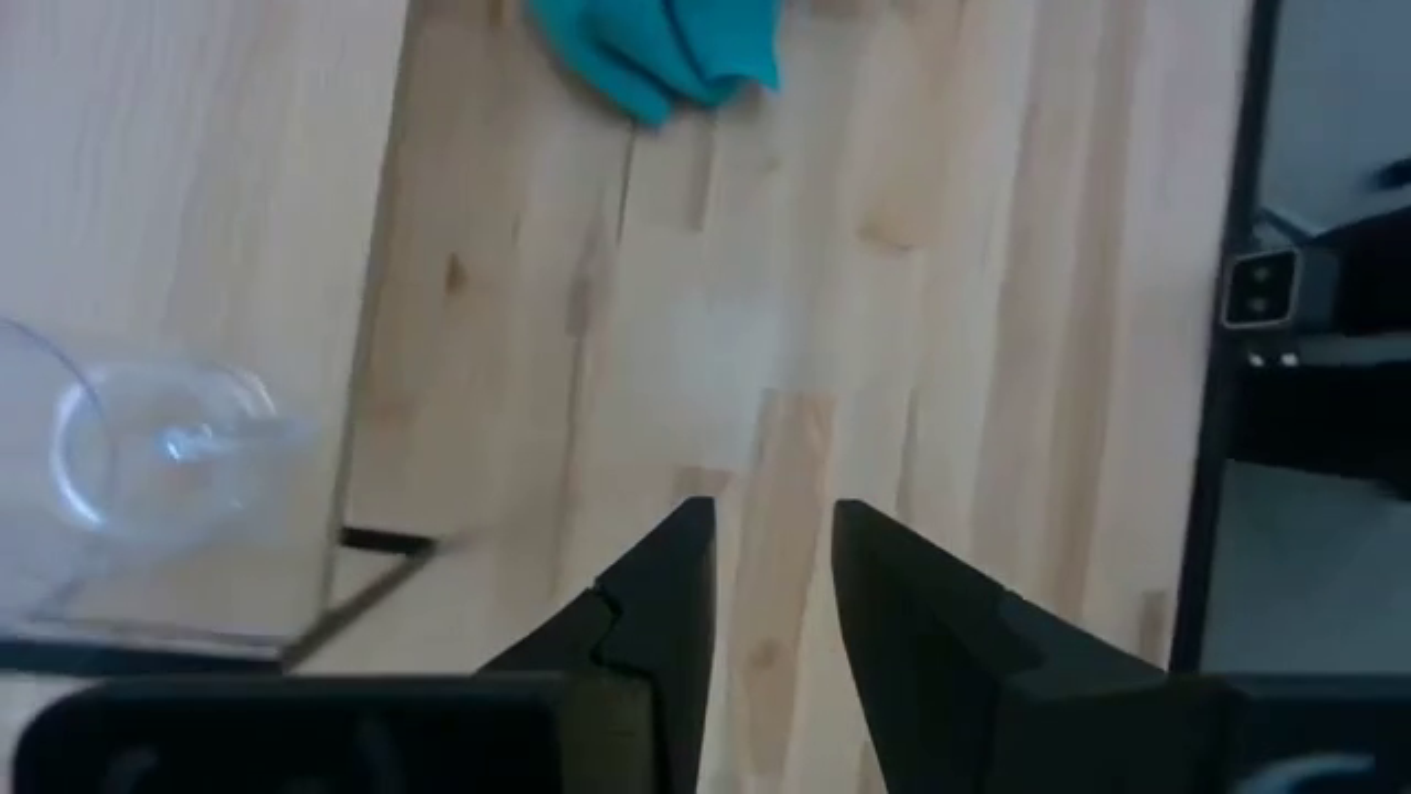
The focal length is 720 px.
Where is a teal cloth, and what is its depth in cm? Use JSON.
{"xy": [658, 51], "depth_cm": 35.5}
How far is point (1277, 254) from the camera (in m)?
0.396
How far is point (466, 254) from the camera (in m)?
0.379
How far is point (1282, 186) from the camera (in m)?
0.445
